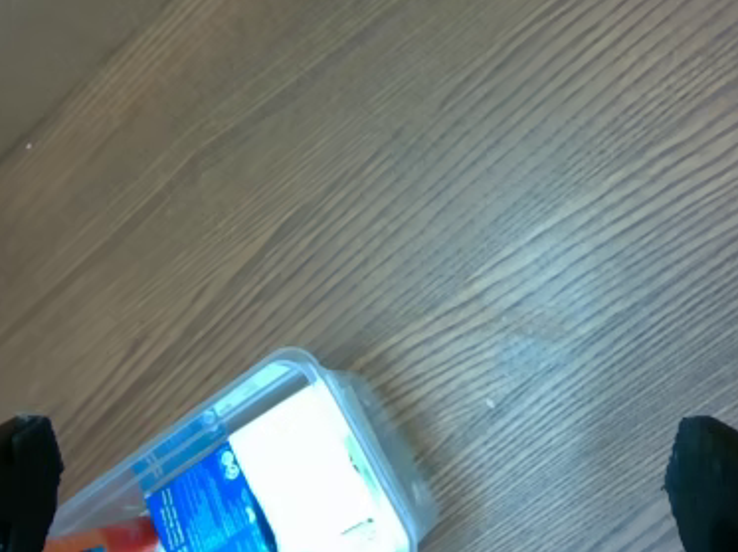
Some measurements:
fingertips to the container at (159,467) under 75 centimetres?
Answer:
yes
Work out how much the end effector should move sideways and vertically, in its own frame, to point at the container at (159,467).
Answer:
left: 13.1 centimetres; down: 25.7 centimetres
